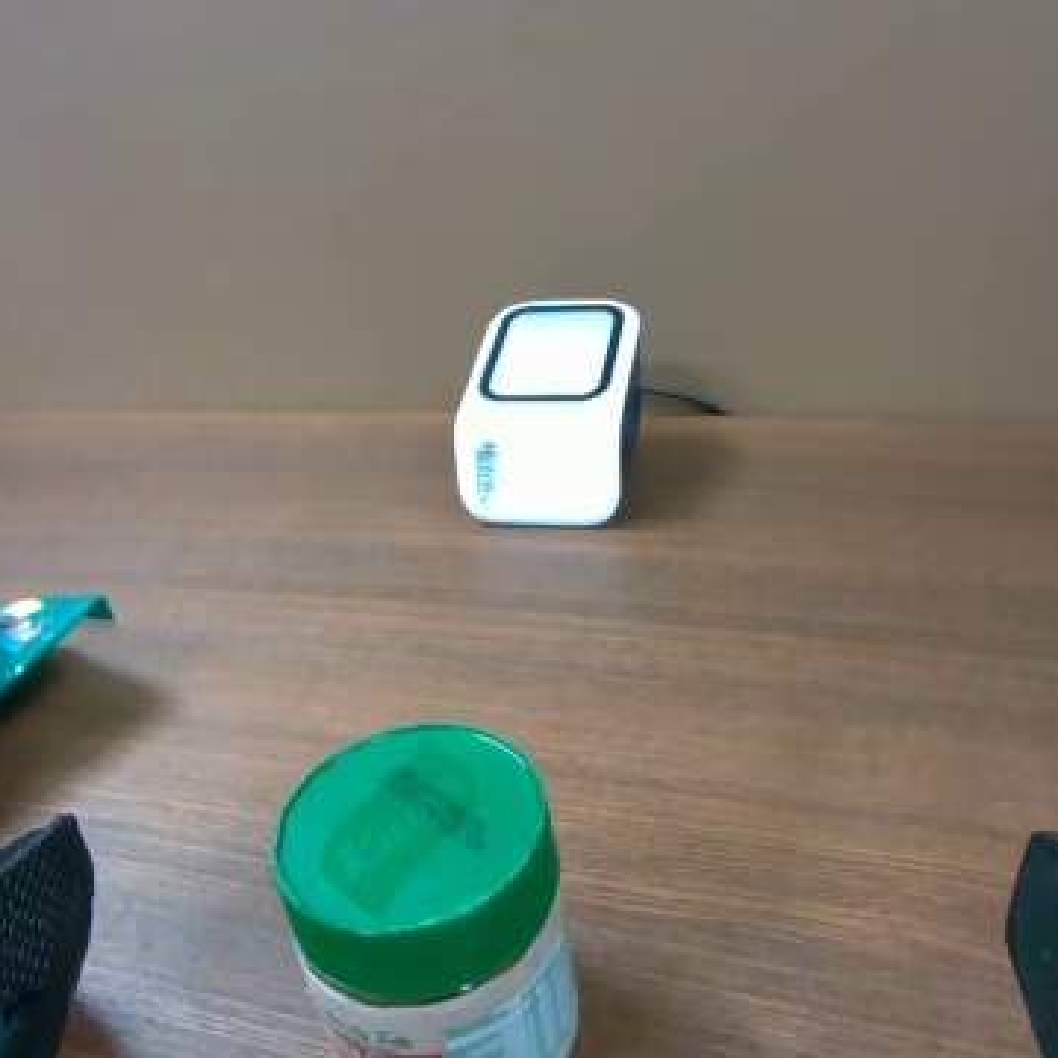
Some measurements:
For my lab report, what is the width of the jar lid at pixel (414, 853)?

6.0 centimetres

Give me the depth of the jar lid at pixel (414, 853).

21.5 centimetres

